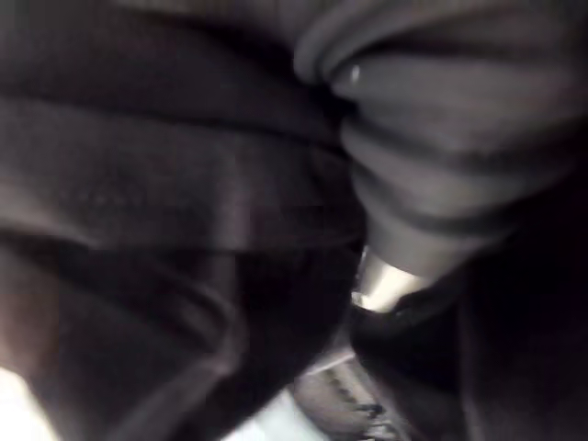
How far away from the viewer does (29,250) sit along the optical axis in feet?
0.267

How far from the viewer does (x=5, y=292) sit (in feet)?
0.256

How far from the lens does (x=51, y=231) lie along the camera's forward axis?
0.082 m

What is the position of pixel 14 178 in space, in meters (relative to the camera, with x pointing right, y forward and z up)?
(-0.076, 0.076, 0.016)

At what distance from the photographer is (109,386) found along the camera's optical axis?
0.083 m

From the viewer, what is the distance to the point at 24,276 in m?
0.080

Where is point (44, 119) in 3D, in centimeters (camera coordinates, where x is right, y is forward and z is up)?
(-7.3, 8.1, 3.3)

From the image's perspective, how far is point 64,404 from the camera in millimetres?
77

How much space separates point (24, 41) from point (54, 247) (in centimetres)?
5.5

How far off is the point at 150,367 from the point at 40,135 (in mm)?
73

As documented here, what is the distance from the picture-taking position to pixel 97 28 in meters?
0.082

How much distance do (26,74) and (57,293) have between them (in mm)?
61

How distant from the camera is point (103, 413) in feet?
0.263

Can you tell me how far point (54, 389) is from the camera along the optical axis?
7.7cm

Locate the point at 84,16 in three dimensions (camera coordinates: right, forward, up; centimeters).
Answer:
(-6.0, 7.9, 6.1)

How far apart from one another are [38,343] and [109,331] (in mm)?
17

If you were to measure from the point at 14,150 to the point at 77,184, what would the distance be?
0.62 inches
